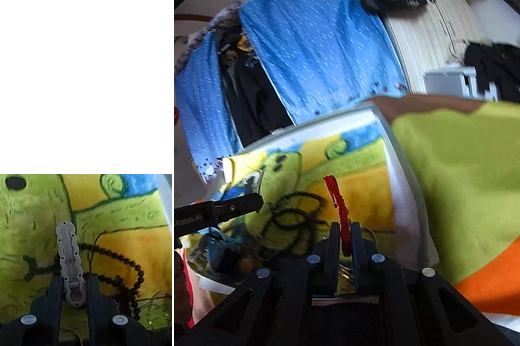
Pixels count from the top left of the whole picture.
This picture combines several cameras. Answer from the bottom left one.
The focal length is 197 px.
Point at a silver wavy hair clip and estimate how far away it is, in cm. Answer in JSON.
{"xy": [69, 254], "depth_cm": 12.5}
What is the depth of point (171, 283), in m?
0.18
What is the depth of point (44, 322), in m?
0.08
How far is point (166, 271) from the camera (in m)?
0.18
